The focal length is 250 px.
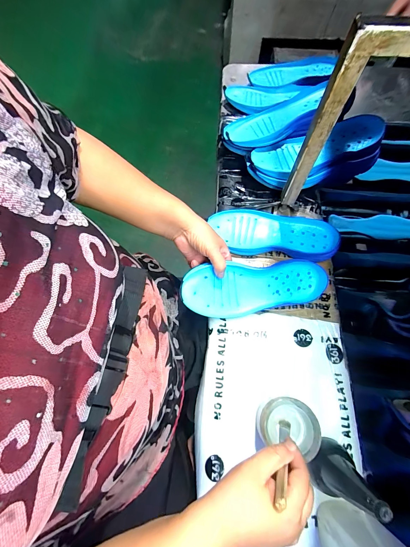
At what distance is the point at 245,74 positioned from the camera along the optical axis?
732mm

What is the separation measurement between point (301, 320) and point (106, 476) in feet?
1.224

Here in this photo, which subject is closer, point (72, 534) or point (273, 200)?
point (72, 534)

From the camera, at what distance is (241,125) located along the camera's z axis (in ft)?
1.946

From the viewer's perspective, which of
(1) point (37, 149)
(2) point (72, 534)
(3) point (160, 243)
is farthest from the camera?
(3) point (160, 243)

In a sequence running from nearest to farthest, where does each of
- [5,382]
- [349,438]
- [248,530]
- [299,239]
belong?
[5,382], [248,530], [349,438], [299,239]

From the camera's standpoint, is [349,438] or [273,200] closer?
[349,438]

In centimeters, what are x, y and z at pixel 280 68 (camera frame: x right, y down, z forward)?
(22.2, -60.1, 73.6)

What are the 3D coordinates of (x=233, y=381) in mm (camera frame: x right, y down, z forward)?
(49, 185, 430)

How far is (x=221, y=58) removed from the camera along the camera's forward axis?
191.3 cm

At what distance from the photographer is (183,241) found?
16.55 inches

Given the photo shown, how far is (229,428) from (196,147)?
1.637 m

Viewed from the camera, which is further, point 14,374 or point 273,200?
point 273,200

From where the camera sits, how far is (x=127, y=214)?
393 millimetres

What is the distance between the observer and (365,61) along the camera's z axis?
0.926ft

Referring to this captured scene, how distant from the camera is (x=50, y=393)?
6.83 inches

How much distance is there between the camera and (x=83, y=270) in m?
0.209

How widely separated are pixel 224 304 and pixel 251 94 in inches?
24.50

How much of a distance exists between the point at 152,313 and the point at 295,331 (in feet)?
0.906

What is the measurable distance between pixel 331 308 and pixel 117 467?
0.427m

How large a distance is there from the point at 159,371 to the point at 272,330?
239 millimetres

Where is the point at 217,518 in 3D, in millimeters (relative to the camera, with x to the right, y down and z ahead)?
(12, 233, 239)

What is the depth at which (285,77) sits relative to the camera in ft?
2.431
